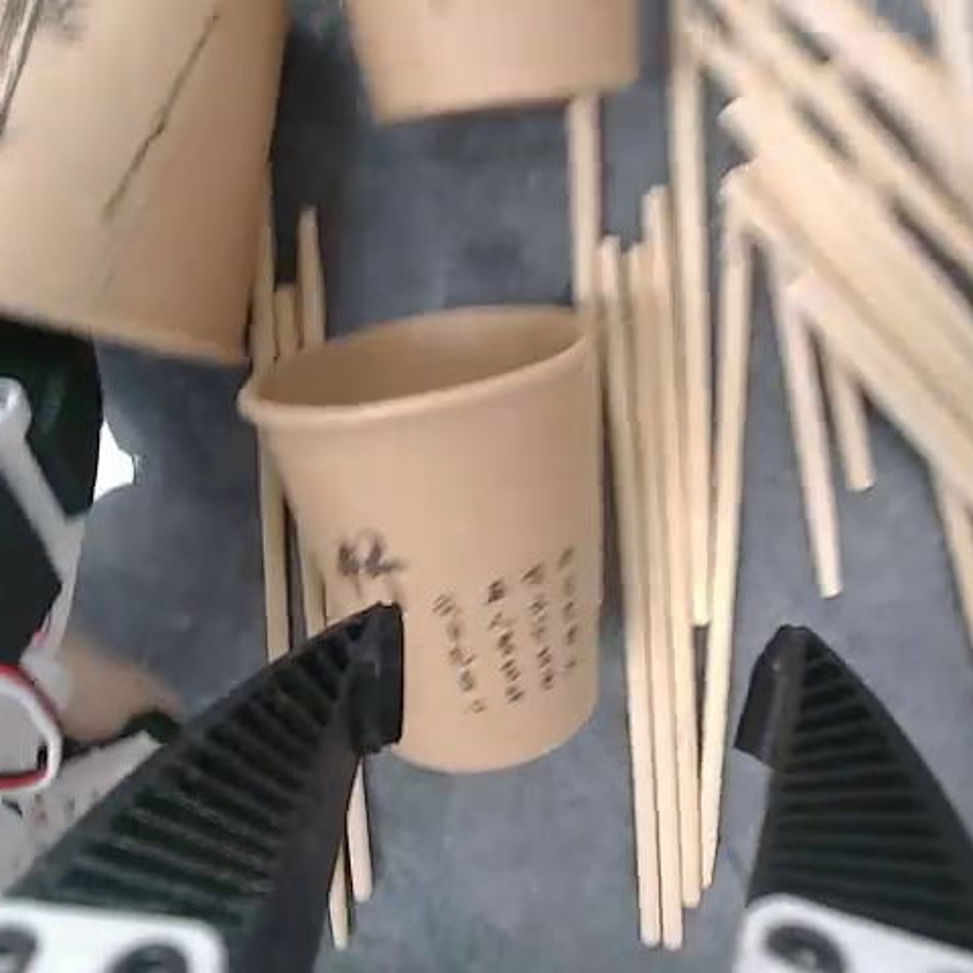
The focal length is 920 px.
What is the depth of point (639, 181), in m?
0.221
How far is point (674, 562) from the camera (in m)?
0.242
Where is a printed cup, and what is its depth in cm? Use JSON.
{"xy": [453, 55], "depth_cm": 17.1}
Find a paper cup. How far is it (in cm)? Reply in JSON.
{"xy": [430, 440], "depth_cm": 16.2}
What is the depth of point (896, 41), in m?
0.209
